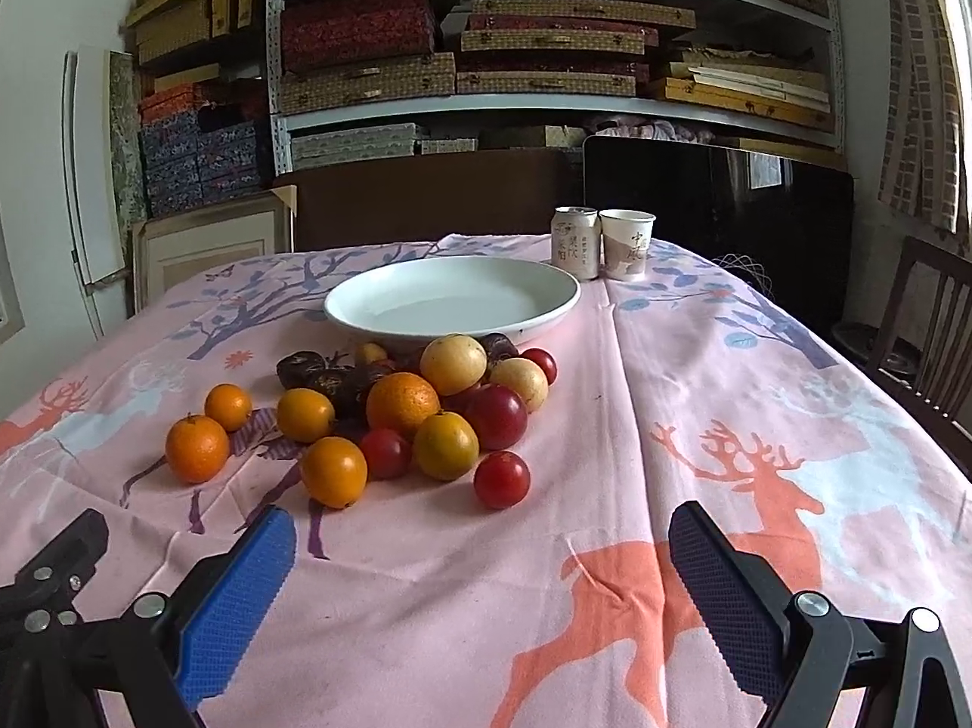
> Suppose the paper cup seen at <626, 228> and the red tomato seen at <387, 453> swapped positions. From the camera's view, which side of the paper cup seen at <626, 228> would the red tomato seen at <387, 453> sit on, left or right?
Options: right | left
right
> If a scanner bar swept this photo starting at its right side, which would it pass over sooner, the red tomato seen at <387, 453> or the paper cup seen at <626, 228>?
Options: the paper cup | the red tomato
the paper cup
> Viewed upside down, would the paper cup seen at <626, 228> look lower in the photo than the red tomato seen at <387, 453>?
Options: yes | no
yes
